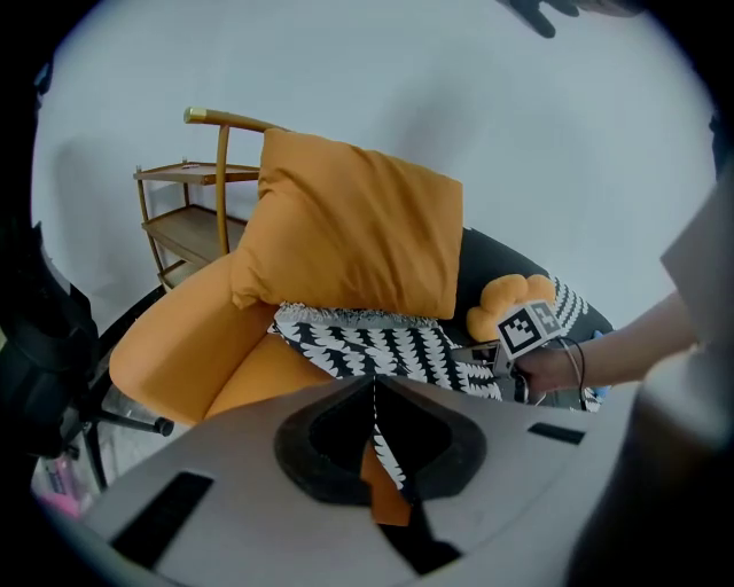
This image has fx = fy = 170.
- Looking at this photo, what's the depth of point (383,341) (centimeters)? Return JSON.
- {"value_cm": 38.4}
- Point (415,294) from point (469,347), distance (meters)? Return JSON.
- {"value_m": 0.151}
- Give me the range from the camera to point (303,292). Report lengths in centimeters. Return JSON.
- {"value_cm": 26.4}
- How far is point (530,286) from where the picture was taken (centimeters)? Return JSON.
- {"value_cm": 39.5}
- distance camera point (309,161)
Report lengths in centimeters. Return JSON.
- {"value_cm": 25.6}
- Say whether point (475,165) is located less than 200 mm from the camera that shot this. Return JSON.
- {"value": false}
